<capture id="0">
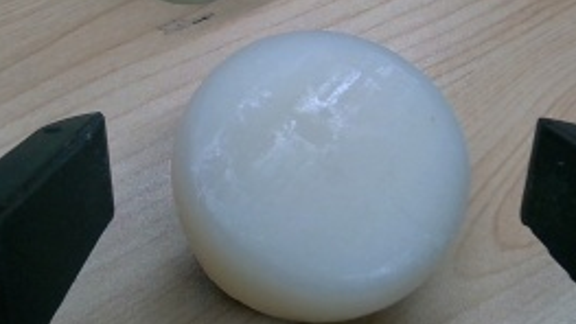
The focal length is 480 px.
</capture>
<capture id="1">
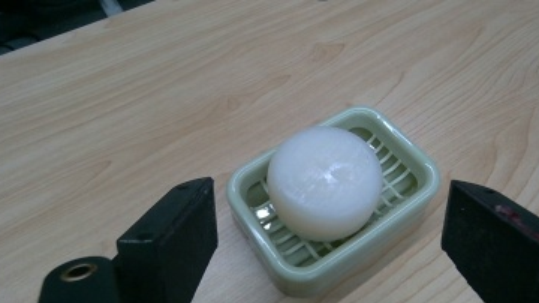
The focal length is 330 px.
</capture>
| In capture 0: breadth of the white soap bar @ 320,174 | 6.3 centimetres |
